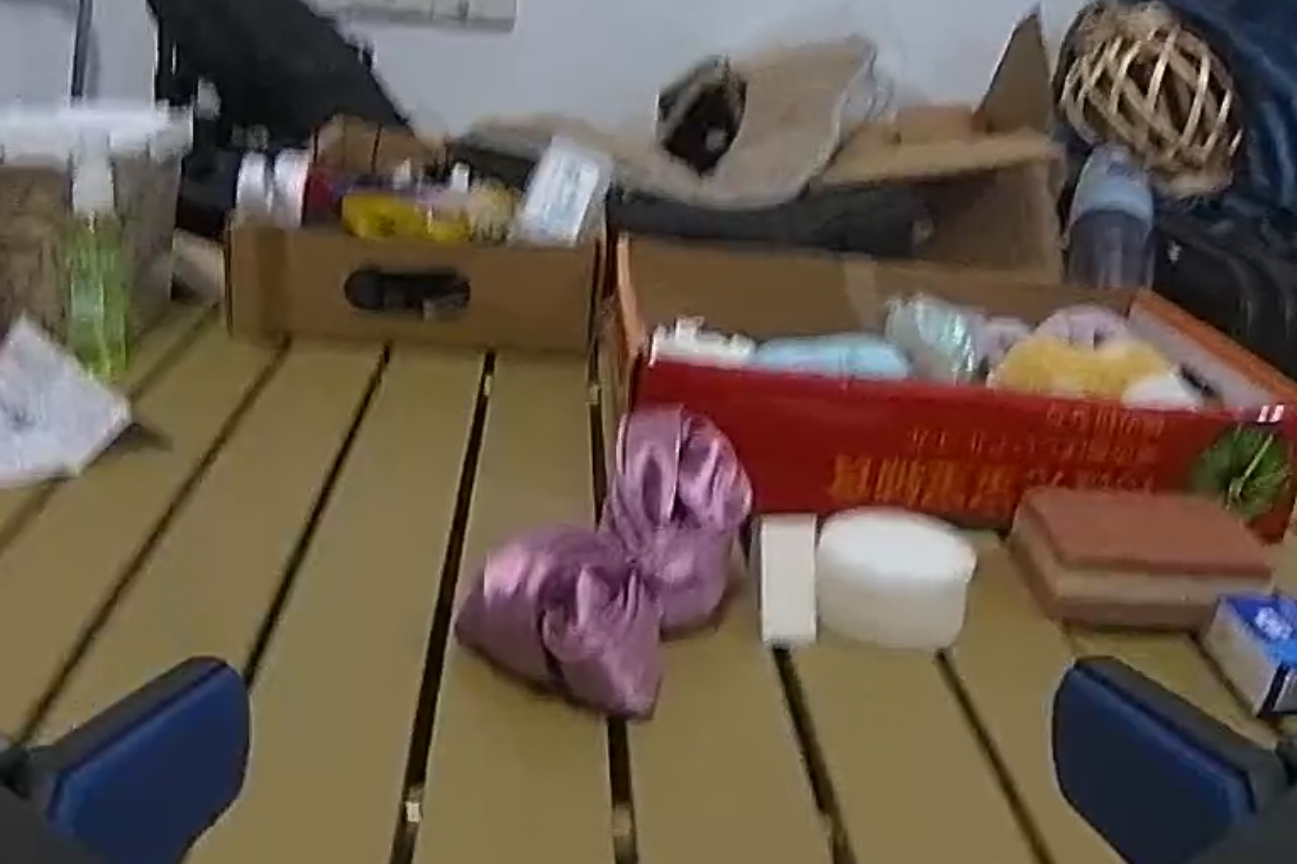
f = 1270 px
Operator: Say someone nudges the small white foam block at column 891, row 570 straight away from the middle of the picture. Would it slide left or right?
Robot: Right
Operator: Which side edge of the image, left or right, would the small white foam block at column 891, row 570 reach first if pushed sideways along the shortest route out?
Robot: Right
